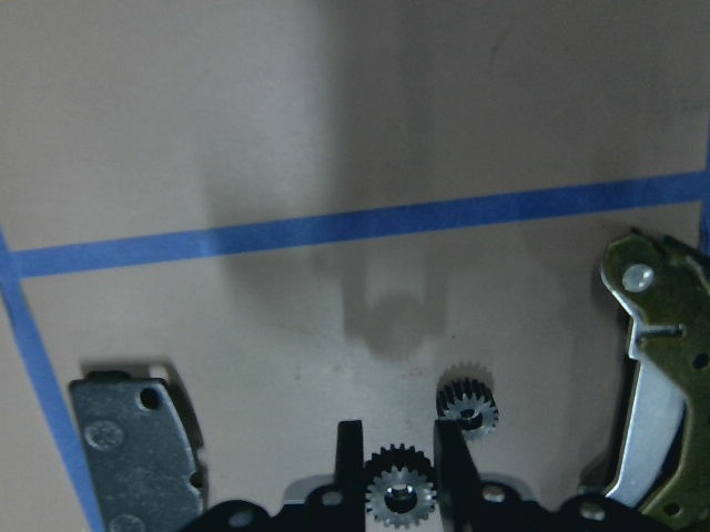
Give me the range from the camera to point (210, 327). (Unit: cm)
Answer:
Roughly 19 centimeters from the viewpoint.
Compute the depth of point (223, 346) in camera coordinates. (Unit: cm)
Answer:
Roughly 19 centimeters.
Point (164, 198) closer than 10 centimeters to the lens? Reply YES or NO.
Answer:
NO.
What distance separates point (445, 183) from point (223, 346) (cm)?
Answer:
About 10 centimeters.
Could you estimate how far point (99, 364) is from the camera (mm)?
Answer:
About 191 millimeters from the camera.
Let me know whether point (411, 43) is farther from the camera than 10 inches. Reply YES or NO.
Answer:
NO.
